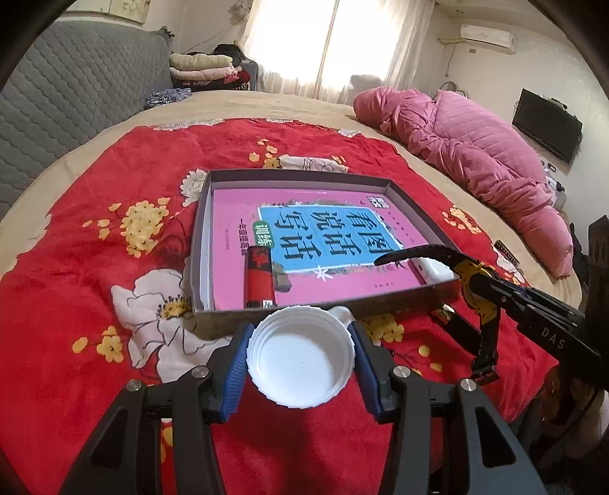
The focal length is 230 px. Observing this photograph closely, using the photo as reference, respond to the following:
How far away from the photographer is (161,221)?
0.816 ft

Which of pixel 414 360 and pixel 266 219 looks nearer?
pixel 414 360

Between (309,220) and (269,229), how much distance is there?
2.15 inches

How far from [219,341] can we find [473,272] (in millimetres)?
218

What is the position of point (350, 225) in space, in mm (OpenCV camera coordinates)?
(63, -54, 296)

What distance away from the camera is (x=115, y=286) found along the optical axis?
5.95 inches

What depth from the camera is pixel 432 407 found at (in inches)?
2.41

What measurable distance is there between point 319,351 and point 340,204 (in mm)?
267

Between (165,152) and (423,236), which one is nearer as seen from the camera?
(423,236)

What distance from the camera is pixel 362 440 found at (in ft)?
0.42

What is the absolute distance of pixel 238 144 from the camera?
0.42 m

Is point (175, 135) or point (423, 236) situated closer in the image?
point (423, 236)

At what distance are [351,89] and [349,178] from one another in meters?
2.84

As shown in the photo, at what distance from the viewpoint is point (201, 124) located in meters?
0.52

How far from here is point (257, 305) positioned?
177 millimetres

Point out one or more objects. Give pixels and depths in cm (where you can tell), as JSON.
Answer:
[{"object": "shallow box", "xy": [202, 236]}, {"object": "white lid", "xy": [301, 358], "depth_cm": 10.5}, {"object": "red floral blanket", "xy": [95, 243]}]

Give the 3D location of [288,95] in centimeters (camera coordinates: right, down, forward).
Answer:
(-9.3, -120.8, 133.3)

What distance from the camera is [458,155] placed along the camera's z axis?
63.5 cm
